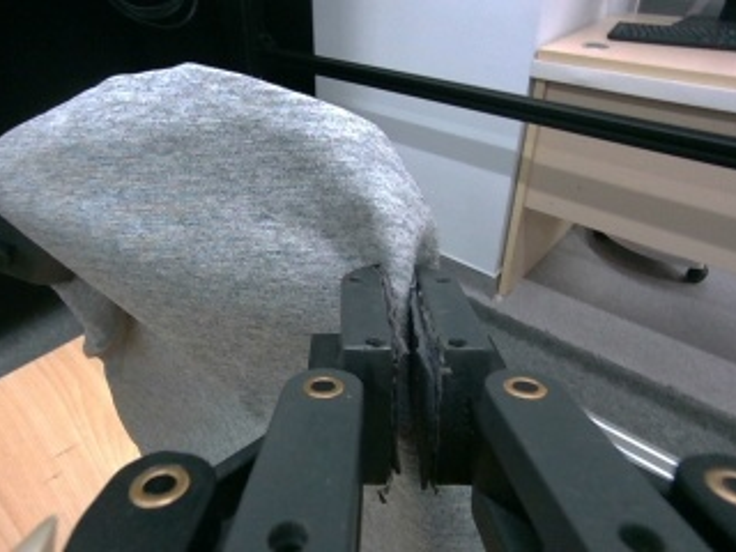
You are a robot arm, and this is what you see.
I'm trying to figure out if point (x=28, y=417) or point (x=472, y=54) is closer to the camera. Which?
A) point (x=28, y=417)
B) point (x=472, y=54)
-> A)
Going by depth from the camera, is point (x=293, y=215) the nearer one relative to point (x=527, y=134)?
A) Yes
B) No
-> A)
Report the depth value at point (x=569, y=180).
A) 1.9 ft
B) 6.4 ft
C) 2.9 ft
D) 4.3 ft
-> D)
Tell me the distance from the camera to point (x=33, y=60).
A) 3.8 ft
B) 0.9 ft
C) 7.6 ft
D) 1.9 ft
-> A)
depth from camera for point (x=83, y=47)
A) 2.7 ft
B) 5.8 ft
C) 4.0 ft
-> C)
